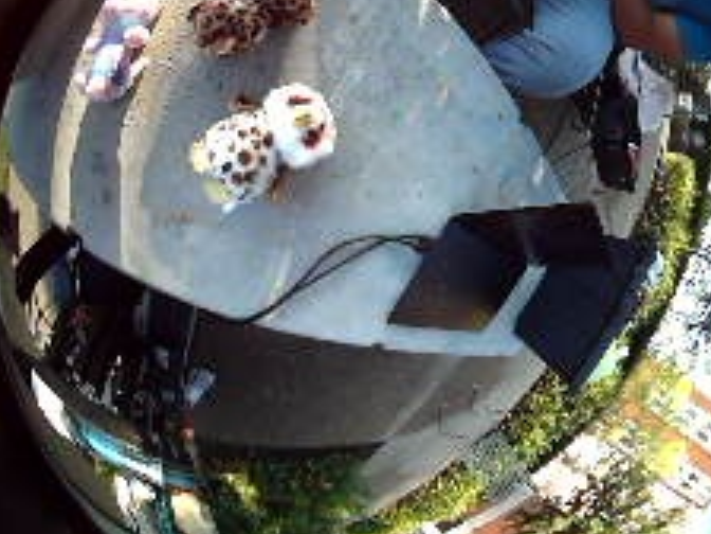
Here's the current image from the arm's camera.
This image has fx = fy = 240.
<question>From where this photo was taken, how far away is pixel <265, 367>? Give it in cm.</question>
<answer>117.0</answer>
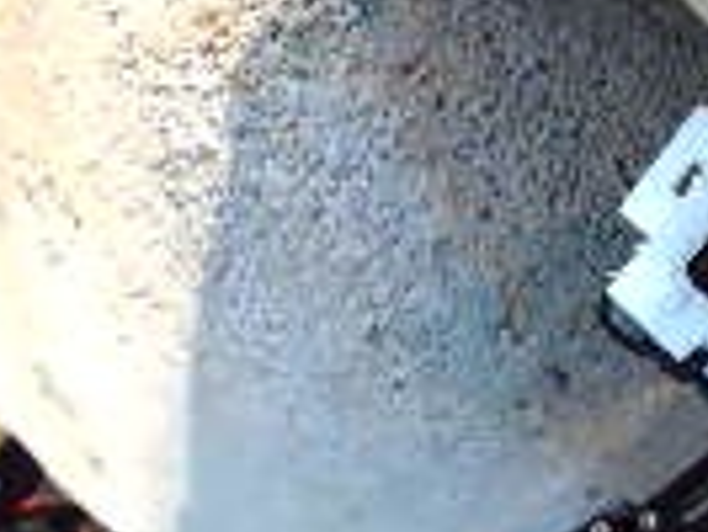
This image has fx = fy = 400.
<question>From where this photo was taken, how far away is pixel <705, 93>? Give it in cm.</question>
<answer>5.5</answer>
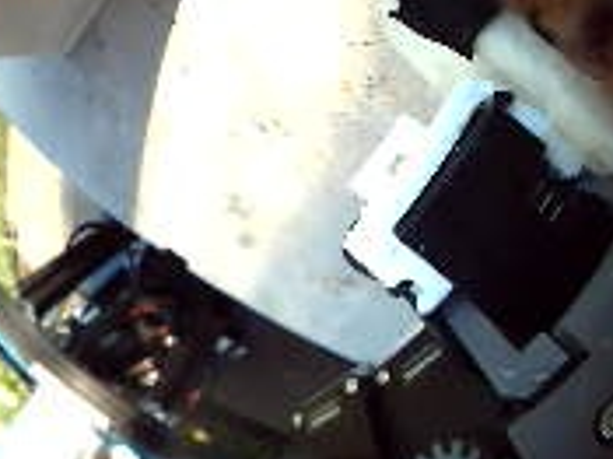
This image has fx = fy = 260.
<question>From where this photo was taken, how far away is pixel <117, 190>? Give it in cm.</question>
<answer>30.8</answer>
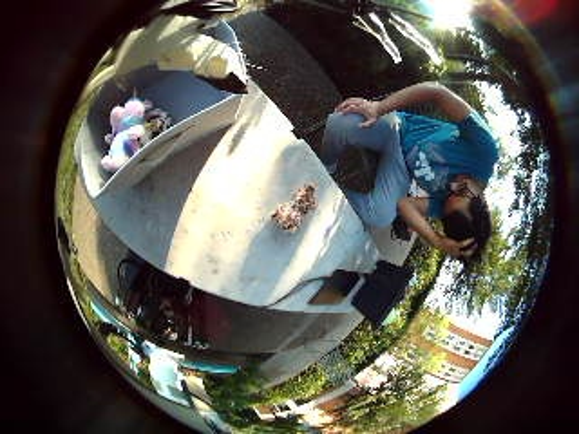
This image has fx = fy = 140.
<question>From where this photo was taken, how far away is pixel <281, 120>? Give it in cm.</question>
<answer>36.2</answer>
